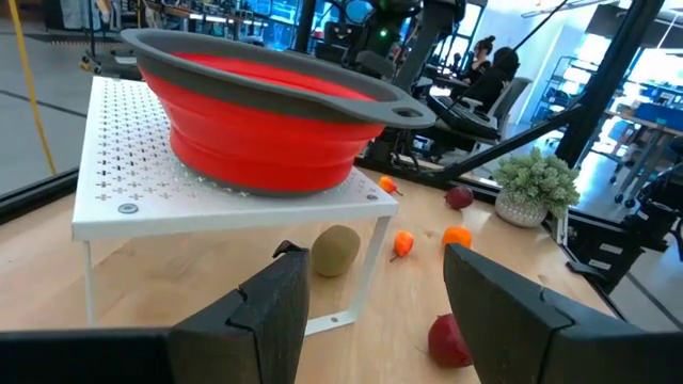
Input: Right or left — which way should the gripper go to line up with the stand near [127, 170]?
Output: left
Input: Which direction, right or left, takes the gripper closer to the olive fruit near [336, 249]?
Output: left
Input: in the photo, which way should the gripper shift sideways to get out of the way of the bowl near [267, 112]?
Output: right
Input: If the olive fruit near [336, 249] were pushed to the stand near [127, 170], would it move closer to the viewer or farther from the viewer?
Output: closer
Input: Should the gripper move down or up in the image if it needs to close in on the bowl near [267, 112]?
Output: up
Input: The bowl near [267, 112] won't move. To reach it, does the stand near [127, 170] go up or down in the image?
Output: up
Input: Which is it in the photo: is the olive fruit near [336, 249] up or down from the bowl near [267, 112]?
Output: down
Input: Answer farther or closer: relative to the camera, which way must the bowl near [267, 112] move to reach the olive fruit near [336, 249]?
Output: farther
